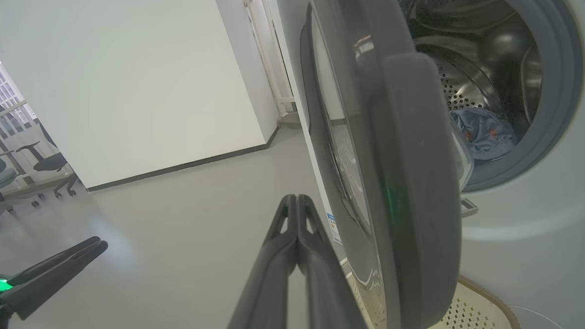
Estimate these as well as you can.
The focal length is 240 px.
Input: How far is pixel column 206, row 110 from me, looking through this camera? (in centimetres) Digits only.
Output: 181.0
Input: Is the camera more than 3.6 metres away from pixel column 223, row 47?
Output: no
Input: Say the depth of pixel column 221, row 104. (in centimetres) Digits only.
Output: 179.4
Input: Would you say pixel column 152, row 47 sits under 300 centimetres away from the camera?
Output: yes
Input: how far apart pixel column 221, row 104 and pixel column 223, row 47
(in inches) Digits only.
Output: 14.6
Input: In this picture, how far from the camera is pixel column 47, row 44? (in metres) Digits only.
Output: 1.724
